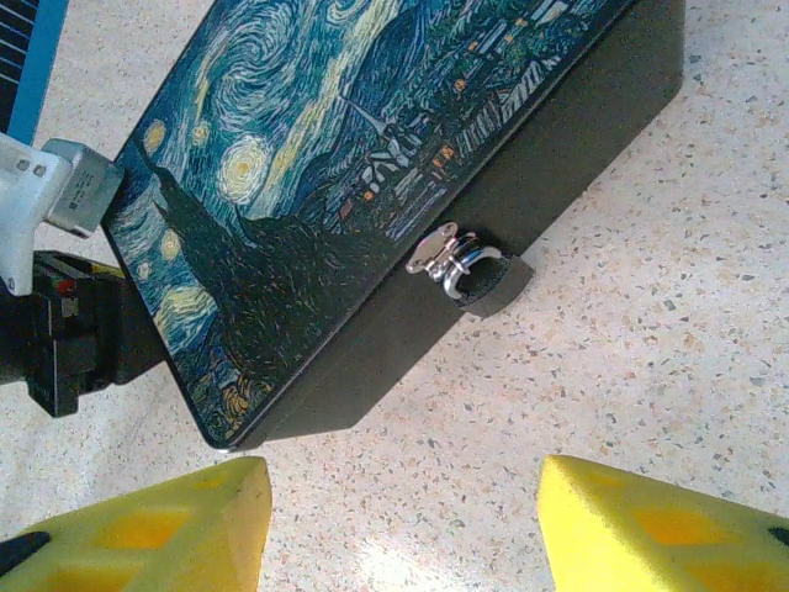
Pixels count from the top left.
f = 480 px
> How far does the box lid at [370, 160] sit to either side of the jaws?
That's 1.1 centimeters left.
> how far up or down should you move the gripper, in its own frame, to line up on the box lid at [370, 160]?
You'd move 4.0 centimeters up.
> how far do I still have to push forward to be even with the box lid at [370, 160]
The box lid at [370, 160]: 11.1 centimeters.
